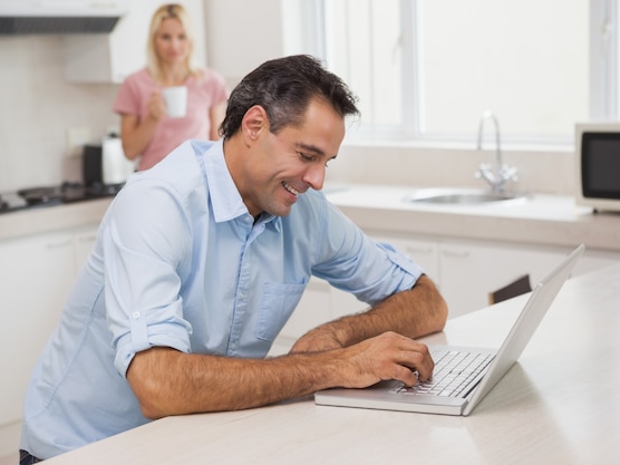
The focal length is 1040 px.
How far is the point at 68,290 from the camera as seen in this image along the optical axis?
4.36 metres

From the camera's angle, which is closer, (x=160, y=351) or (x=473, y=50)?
(x=160, y=351)

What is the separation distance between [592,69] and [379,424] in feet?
9.49

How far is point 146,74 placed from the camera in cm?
446

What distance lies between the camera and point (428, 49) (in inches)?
188

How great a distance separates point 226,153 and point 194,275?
0.80 feet

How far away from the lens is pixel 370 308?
2.29 meters

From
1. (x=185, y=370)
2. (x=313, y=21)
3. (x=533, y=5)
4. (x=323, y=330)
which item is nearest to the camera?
(x=185, y=370)

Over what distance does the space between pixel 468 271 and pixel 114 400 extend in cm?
209

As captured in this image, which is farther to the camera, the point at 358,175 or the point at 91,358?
the point at 358,175

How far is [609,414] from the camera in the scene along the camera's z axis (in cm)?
164

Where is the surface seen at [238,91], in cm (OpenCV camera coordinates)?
(-14, -26, 196)

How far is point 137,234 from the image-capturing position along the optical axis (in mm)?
1766

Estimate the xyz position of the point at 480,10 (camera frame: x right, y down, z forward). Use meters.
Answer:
(0.74, -0.96, 4.50)

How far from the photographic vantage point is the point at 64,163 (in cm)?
501

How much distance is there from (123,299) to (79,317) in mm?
267

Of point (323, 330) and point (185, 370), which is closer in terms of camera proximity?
point (185, 370)

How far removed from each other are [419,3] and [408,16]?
75 millimetres

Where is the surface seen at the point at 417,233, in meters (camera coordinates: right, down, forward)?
(0.41, 0.00, 3.95)

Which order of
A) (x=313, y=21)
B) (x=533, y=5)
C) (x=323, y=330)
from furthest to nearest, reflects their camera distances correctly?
(x=313, y=21) → (x=533, y=5) → (x=323, y=330)

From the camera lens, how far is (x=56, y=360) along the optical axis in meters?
2.00

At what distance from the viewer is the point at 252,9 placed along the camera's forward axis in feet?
16.8

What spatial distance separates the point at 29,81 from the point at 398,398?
141 inches
